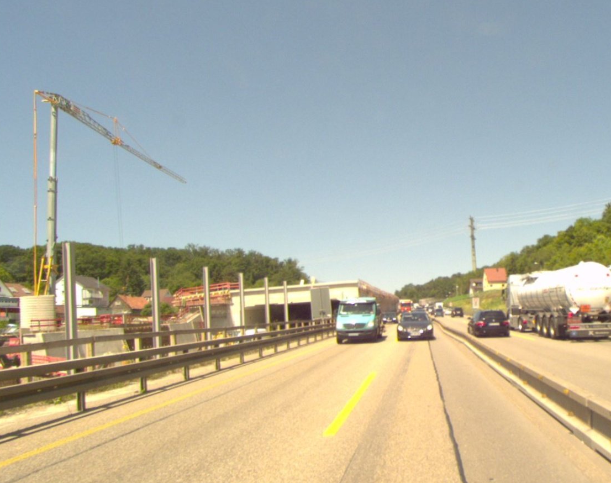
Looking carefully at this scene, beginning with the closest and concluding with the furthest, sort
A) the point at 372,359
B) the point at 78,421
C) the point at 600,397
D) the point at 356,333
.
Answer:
the point at 600,397
the point at 78,421
the point at 372,359
the point at 356,333

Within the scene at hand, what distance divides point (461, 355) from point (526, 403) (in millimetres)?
9198

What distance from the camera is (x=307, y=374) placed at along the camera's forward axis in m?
13.6

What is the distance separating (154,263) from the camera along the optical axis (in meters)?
22.4

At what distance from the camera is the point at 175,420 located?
8668mm

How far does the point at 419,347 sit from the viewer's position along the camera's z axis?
2030 centimetres

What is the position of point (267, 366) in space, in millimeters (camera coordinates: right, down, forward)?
(-1095, 4029, 16469)

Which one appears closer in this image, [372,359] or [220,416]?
[220,416]

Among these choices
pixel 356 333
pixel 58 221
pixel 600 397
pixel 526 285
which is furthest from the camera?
pixel 58 221

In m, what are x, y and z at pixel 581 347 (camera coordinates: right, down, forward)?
(10.44, 3.90, 16.96)

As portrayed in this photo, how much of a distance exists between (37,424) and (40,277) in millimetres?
61004

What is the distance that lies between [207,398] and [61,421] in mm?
2481

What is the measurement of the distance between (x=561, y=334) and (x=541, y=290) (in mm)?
4195

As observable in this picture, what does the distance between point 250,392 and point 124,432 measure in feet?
11.6

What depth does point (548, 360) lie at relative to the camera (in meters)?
13.5

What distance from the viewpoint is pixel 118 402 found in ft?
36.7

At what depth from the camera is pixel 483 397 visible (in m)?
8.39

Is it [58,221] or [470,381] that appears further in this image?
[58,221]

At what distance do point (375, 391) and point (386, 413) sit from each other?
224 cm

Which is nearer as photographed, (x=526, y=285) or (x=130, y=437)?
(x=130, y=437)

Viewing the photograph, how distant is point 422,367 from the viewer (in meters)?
13.5

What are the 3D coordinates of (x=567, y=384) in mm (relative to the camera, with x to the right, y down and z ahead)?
(5251, 2832, 8972)

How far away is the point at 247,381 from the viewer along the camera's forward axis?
13236 millimetres
